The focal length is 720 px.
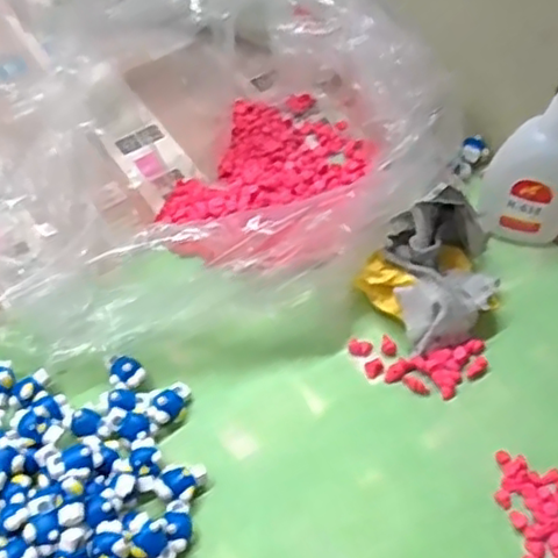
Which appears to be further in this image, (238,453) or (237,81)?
(237,81)

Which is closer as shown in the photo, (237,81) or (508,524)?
(508,524)

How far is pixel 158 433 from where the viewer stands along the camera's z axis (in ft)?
1.029

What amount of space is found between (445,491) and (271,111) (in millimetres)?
245

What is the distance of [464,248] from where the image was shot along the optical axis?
37.9 centimetres

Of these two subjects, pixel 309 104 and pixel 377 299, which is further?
pixel 309 104

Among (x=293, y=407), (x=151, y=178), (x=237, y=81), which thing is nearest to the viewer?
(x=293, y=407)

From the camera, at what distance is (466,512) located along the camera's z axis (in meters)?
0.298

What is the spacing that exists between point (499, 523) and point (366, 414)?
0.070 m

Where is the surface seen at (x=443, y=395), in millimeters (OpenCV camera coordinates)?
(74, 54, 331)

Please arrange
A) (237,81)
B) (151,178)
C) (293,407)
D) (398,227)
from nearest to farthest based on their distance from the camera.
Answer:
(293,407)
(398,227)
(151,178)
(237,81)

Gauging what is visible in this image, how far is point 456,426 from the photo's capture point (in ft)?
1.061

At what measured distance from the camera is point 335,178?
40.5 cm

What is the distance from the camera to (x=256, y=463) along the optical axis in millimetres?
308

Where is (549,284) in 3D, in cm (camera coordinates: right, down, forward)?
(13.3, 0.4, 36.9)

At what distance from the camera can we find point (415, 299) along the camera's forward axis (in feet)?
1.118

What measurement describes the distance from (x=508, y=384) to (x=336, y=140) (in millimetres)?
171

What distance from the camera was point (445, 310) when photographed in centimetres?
33.4

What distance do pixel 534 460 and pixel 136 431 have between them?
17.2 centimetres

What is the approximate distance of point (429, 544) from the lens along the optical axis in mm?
289

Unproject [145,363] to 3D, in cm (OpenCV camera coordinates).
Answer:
(-6.2, 4.0, 33.1)

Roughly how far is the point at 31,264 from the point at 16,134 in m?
0.111

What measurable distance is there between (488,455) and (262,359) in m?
0.108
